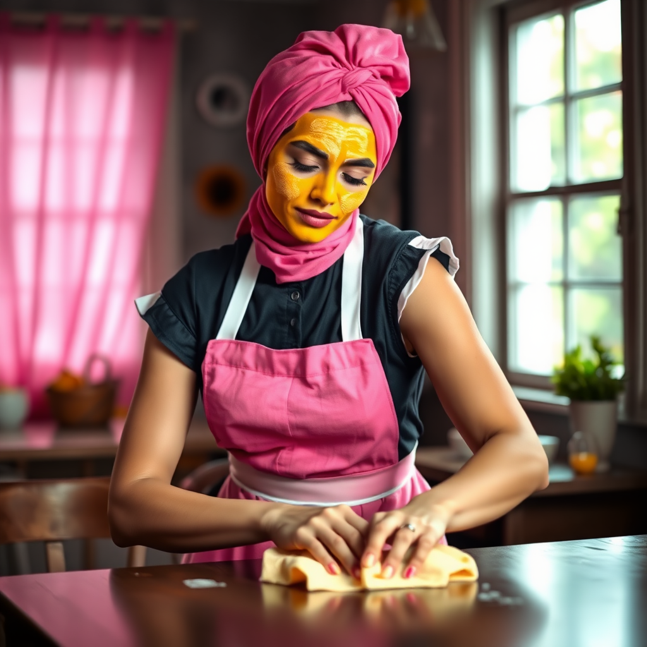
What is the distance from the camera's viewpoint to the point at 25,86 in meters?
4.71

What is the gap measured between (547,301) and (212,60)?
7.90 ft

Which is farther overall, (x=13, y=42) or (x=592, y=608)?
(x=13, y=42)

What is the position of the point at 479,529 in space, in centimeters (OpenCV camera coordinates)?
(44, 58, 282)

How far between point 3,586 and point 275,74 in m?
0.80

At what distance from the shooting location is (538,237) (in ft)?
11.8

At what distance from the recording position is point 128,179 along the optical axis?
4.84 meters

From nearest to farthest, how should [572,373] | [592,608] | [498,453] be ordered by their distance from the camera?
[592,608] < [498,453] < [572,373]

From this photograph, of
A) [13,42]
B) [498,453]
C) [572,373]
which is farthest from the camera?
[13,42]

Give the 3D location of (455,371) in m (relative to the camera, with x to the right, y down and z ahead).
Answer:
(0.19, 0.07, 1.41)

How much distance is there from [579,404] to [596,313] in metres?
0.53

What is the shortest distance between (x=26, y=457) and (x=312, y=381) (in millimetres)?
2404

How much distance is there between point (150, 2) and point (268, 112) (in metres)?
3.81

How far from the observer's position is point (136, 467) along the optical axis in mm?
1426

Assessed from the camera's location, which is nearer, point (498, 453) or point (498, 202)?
point (498, 453)

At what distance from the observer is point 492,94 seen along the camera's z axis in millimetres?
3754

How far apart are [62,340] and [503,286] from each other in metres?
2.18

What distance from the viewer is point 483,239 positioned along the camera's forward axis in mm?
3740

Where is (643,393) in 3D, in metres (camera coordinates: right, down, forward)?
(0.94, 0.21, 2.91)

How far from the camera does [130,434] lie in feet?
4.77

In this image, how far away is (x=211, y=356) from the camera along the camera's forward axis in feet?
4.88

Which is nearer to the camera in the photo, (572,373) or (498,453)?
(498,453)

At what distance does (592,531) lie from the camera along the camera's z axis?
9.13ft
